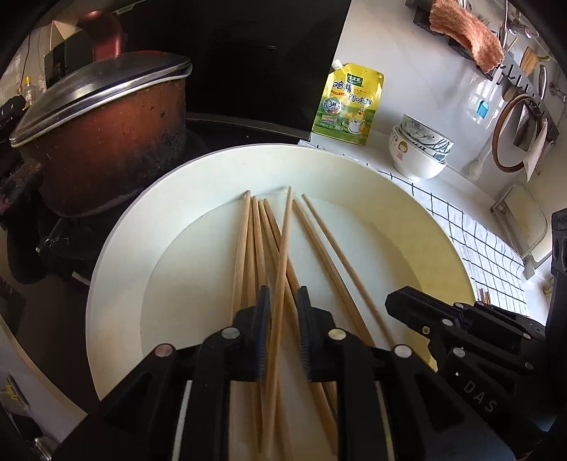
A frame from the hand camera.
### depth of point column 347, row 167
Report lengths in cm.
20.6 centimetres

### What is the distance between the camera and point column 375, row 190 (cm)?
21.0 centimetres

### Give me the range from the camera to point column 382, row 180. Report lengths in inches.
7.9 inches

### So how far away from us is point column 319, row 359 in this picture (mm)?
71 millimetres

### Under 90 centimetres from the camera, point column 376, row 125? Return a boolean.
true

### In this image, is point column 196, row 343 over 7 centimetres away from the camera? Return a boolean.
true

